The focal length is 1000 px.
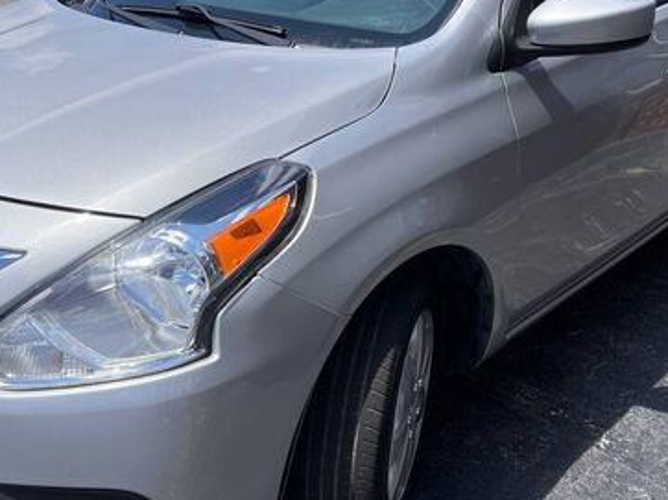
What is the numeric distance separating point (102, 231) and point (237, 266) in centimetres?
26

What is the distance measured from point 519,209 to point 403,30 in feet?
1.78

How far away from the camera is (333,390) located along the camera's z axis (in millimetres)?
2113

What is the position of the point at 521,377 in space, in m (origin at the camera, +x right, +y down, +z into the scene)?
(0.61, 0.41, 3.32)

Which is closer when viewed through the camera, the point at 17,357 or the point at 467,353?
the point at 17,357

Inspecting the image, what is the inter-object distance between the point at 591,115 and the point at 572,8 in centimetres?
42

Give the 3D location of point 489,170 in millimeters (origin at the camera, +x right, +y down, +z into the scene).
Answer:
(377, -193, 2428)

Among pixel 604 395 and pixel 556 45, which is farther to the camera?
pixel 604 395

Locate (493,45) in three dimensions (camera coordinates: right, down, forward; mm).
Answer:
(401, -516, 2510)

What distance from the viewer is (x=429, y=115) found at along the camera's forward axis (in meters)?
2.30

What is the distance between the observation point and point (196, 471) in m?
1.85

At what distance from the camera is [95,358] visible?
71.0 inches

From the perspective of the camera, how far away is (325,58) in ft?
7.89

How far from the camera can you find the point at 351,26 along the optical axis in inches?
102

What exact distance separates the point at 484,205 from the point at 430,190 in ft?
0.77

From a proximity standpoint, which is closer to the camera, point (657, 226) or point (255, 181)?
point (255, 181)

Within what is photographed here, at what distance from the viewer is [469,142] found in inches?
93.4

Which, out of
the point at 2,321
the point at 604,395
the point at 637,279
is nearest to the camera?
the point at 2,321

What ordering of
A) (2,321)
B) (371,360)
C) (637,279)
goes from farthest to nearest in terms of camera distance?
(637,279) > (371,360) > (2,321)

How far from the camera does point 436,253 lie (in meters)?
2.37

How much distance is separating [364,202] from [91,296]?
590 millimetres

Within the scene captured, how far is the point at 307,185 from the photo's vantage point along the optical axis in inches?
78.4

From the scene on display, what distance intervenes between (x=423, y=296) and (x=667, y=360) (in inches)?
57.7
